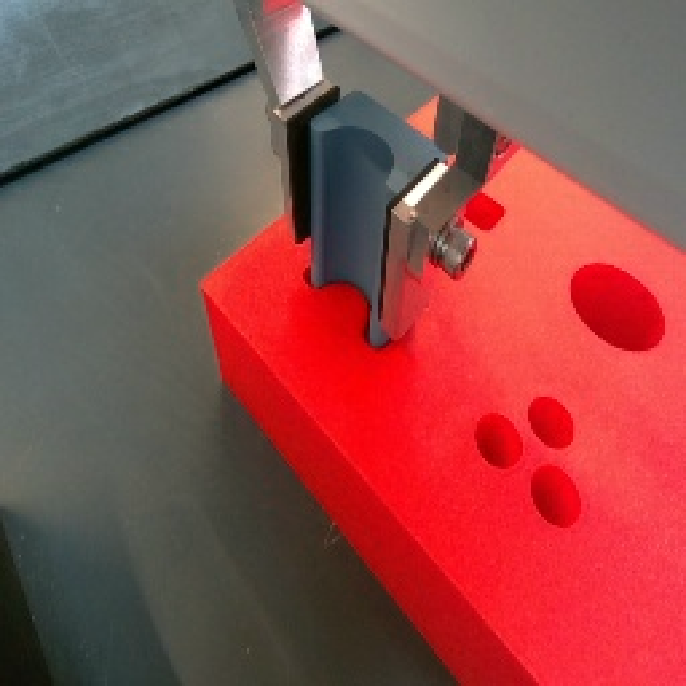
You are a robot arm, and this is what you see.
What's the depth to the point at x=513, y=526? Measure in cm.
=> 12.0 centimetres
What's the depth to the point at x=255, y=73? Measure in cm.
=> 34.3 centimetres
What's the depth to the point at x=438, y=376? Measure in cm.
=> 14.4 centimetres
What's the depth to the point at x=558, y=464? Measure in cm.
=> 13.0 centimetres
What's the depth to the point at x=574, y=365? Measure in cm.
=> 14.8 centimetres
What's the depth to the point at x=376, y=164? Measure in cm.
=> 12.8 centimetres
